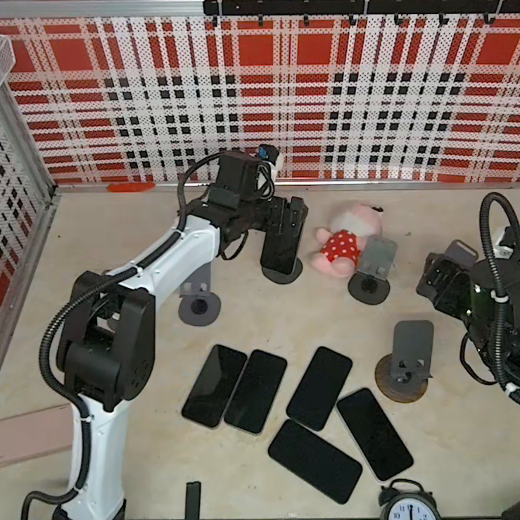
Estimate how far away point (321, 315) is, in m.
1.031
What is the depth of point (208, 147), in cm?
121.5
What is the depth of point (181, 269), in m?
0.643
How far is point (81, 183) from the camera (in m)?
1.275
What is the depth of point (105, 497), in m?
0.635
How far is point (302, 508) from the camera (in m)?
0.798
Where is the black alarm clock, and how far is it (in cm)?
(411, 519), 75.5 cm
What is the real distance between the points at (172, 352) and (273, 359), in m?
0.191
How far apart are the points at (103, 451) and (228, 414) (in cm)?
31.3
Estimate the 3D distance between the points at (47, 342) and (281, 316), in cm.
55.8
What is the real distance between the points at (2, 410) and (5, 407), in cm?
0.6
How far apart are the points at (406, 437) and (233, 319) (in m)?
0.377
